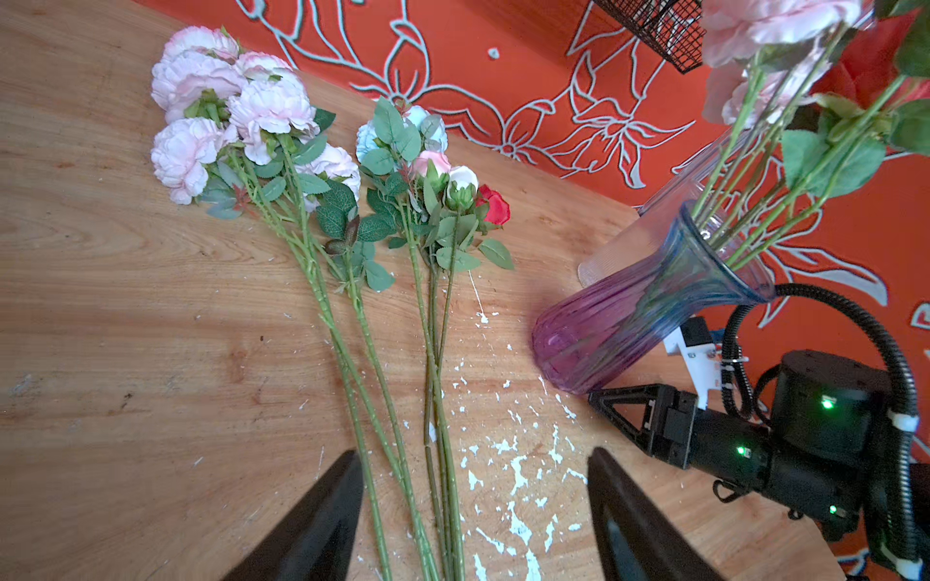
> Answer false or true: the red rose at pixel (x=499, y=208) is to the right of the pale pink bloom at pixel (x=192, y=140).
true
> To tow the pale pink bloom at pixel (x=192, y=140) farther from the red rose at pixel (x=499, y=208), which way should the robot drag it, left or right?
left
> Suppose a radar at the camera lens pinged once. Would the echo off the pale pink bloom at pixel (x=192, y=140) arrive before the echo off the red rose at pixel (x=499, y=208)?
yes
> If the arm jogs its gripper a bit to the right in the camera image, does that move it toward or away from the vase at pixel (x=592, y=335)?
toward
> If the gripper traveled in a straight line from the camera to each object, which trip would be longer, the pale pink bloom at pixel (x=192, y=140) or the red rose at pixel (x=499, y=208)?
the red rose
